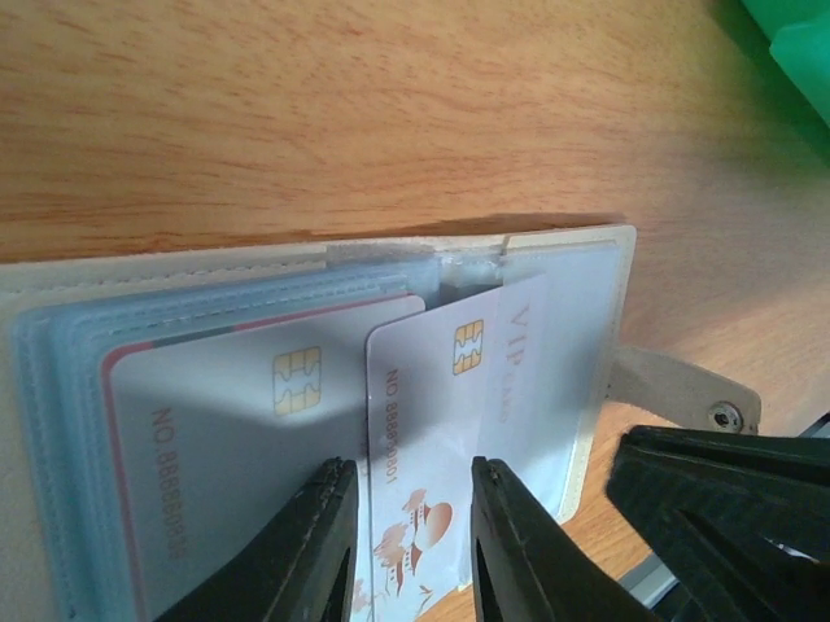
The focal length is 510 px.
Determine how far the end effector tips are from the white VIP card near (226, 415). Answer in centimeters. ~3.8 cm
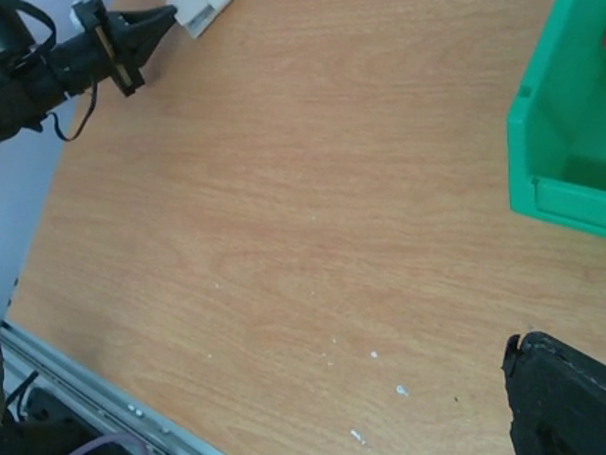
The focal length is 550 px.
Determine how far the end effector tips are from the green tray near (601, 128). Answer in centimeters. ~32.2 cm
